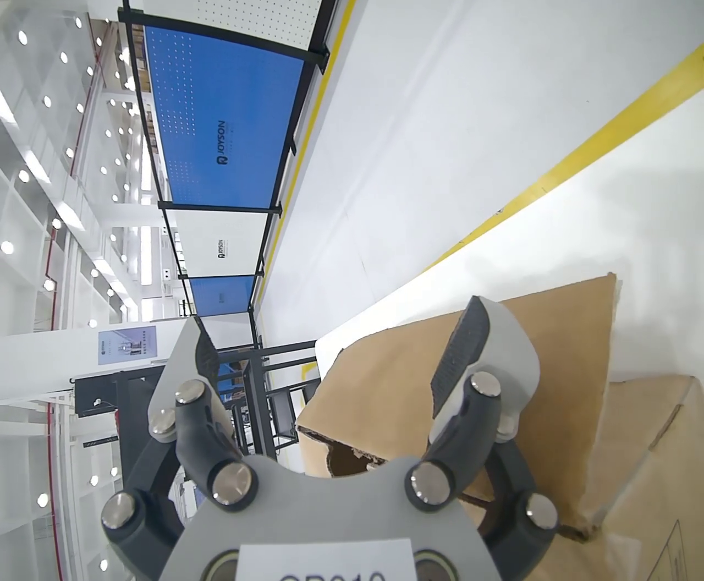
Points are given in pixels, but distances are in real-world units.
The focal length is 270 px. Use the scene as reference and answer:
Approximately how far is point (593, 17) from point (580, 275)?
2.754 feet

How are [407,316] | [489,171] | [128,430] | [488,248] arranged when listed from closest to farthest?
[488,248] < [407,316] < [128,430] < [489,171]

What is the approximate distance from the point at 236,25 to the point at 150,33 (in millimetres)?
486

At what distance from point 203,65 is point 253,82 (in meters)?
0.323

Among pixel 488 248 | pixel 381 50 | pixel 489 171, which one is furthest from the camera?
pixel 381 50

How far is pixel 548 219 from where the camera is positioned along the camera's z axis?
0.661 ft

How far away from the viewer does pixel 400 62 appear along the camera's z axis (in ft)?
3.841

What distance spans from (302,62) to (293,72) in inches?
3.34

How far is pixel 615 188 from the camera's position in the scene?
0.530 ft

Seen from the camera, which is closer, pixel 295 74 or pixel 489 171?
pixel 489 171

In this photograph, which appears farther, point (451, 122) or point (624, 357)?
point (451, 122)

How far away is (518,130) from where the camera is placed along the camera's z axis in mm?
754

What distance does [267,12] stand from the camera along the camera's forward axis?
1.481m

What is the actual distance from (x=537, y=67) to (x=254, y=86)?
179.5 cm

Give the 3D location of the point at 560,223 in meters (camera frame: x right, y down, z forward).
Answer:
(0.161, -0.042, 0.194)

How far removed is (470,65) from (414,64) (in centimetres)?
32.2

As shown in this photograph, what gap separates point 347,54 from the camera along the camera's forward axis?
1548mm

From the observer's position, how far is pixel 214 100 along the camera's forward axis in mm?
1808

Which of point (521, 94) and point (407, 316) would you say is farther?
point (521, 94)

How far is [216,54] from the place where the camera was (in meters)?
1.586

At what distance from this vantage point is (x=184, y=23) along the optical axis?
1.397 metres

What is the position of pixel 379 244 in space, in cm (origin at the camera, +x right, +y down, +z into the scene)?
(17.0, -18.3, 141.9)

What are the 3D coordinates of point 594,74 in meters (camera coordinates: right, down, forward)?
(0.593, -0.488, 0.569)
